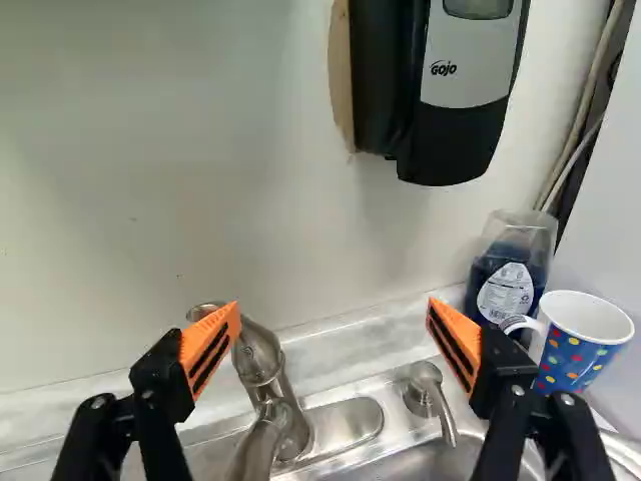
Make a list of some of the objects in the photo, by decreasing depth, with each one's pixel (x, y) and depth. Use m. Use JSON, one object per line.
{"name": "metal faucet", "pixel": [423, 395], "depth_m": 0.330}
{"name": "stainless steel sink", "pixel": [365, 429], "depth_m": 0.313}
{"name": "blue soap bottle", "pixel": [508, 276], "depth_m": 0.308}
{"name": "polka dot mug", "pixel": [576, 334], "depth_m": 0.251}
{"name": "metal faucet", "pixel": [280, 431], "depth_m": 0.211}
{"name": "black gray soap dispenser", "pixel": [433, 80], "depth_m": 0.165}

